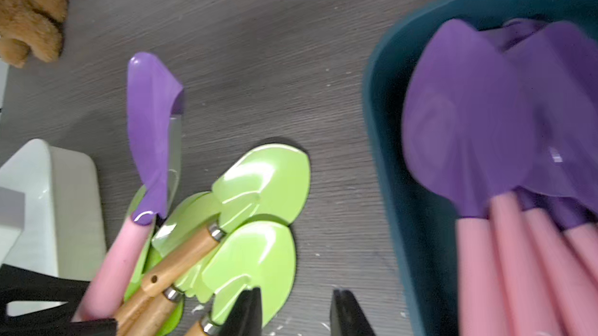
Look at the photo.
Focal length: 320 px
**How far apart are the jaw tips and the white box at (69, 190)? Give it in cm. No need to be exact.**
39

